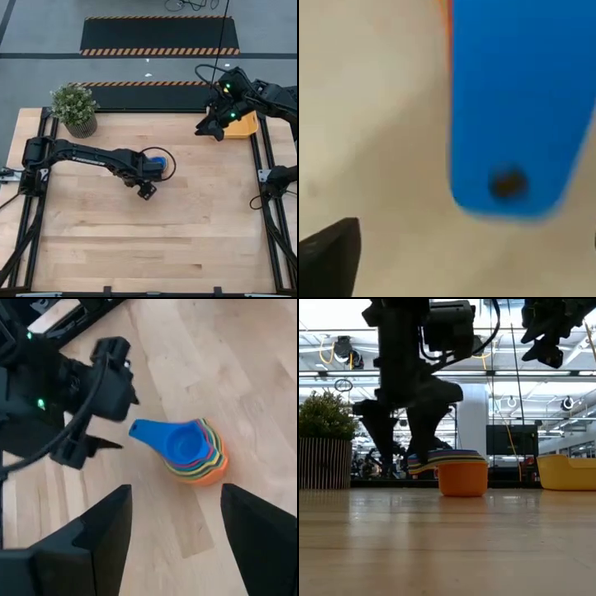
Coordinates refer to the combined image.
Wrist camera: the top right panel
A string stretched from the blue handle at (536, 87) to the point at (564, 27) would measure 1.3 centimetres.
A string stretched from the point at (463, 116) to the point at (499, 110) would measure 0.8 centimetres.
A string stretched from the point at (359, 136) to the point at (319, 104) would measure 2.1 centimetres.
